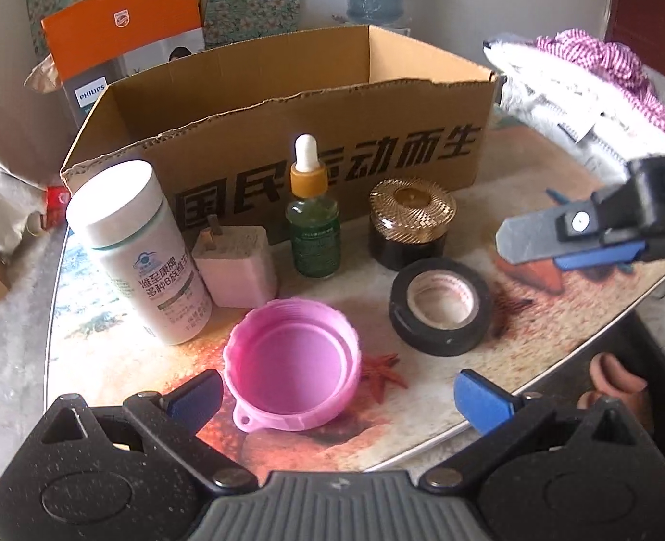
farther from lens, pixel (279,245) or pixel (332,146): pixel (279,245)
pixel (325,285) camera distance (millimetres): 250
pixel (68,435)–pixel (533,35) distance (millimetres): 2721
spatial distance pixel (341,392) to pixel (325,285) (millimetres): 92
